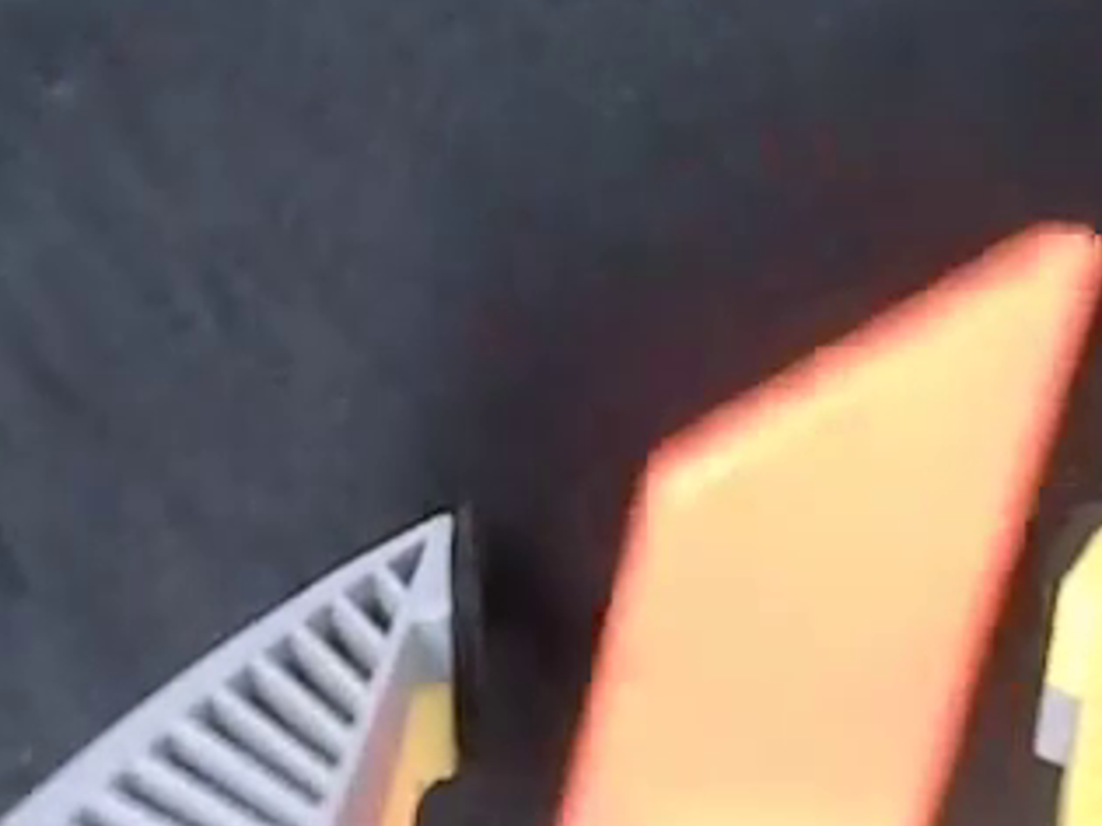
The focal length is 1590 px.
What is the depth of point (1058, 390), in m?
0.12
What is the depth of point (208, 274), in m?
0.12
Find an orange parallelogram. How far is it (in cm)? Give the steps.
Location: (820, 554)
Edge pixels: (613, 597), (964, 706)
Span in the image = √((964 - 613)² + (706 - 597)²) = 368 px
Actual span ≈ 2.8 cm
Distance = focal length · actual span / span in the image = 1590 · 2.8 / 368 = 12.1 cm
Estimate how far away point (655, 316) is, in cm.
12.0
